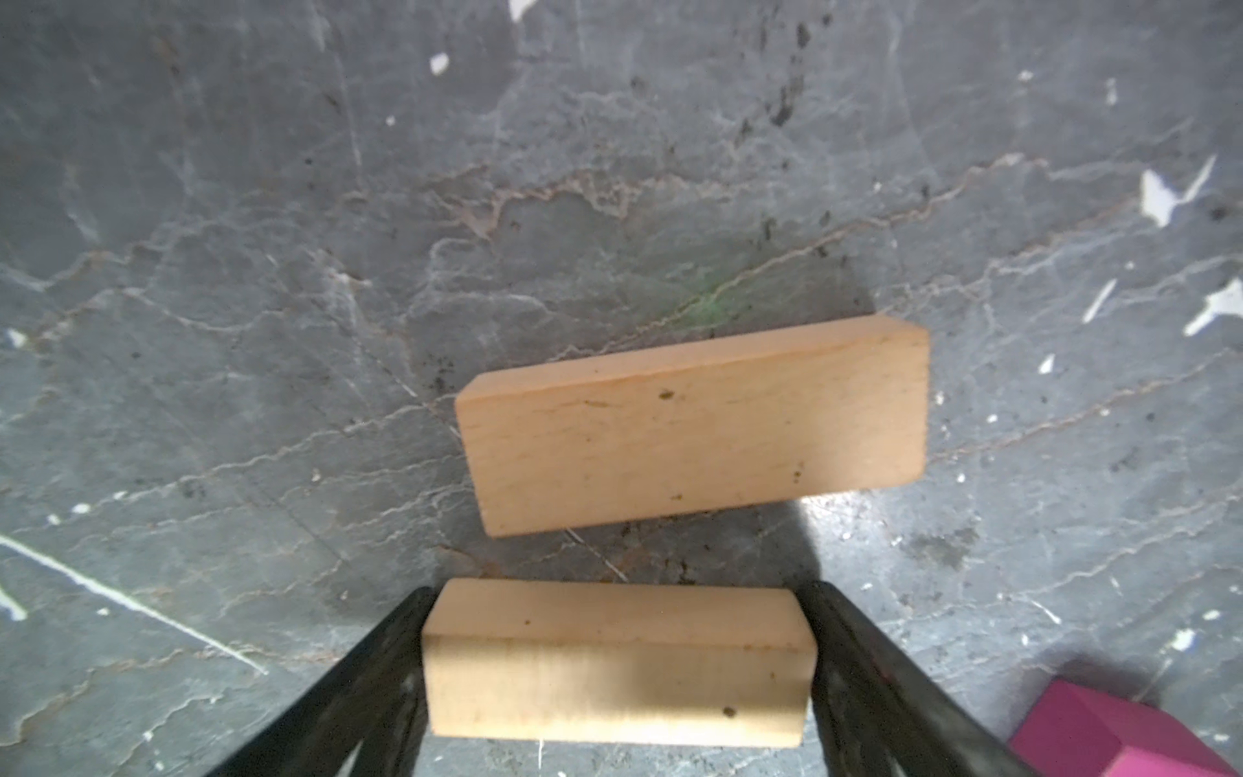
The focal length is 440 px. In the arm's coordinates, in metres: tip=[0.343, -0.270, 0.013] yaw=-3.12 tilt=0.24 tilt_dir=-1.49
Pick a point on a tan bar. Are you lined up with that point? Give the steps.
Tan bar: at (615, 672)
Where the gripper would land: (617, 619)
Gap right in the picture ≈ 0.000 m
Gap up in the picture ≈ 0.002 m
Picture right, in the arm's axes = (cos(yaw), sin(yaw)) = (cos(-3.12), sin(-3.12)) = (-1.000, -0.022)
Picture up, in the arm's axes = (-sin(yaw), cos(yaw)) = (0.022, -1.000)
Move = gap right * picture right + gap up * picture up = 0.000 * (-1.000, -0.022) + 0.002 * (0.022, -1.000) = (0.000, -0.002) m
New position = tip + move = (0.343, -0.270) + (0.000, -0.002) = (0.343, -0.272) m
Distance to move = sqrt(0.000^2 + (-0.002)^2) = 0.002 m
Lined up (within 0.02 m)? 0.002 < 0.02, so yes
